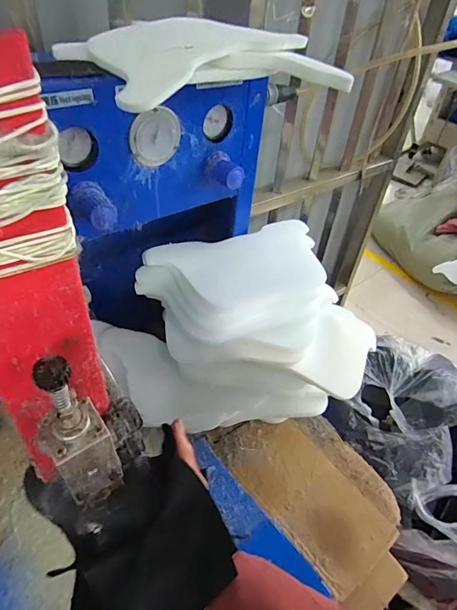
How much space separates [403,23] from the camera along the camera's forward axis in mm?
727

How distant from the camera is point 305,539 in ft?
1.655

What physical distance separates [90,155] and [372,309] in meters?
1.607

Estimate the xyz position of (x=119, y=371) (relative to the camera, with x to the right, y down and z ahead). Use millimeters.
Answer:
(-150, 92, 561)

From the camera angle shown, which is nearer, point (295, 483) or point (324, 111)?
point (295, 483)

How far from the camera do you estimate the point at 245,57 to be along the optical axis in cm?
38.9

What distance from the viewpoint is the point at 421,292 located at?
6.040 feet

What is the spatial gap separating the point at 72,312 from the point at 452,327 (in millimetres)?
1839

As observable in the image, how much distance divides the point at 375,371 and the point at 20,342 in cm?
77.7

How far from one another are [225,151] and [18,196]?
0.347 metres

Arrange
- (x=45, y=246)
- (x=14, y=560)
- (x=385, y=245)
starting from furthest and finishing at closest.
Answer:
(x=385, y=245), (x=14, y=560), (x=45, y=246)

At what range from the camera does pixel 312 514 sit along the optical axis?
0.528 metres

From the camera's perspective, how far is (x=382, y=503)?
1.837ft

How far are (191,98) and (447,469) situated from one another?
0.697 metres

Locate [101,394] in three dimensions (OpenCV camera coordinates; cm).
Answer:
(-8.8, 6.3, 28.3)

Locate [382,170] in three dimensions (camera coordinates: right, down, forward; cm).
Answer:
(36.3, -31.8, 96.3)

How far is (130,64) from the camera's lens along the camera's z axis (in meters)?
0.341

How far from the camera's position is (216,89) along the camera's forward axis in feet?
1.405

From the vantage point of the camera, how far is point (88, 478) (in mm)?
269

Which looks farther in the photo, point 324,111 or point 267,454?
point 324,111

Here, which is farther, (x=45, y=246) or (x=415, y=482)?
(x=415, y=482)

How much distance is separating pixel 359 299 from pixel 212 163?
146.4 centimetres

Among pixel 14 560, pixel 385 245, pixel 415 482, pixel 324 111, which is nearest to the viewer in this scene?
pixel 14 560
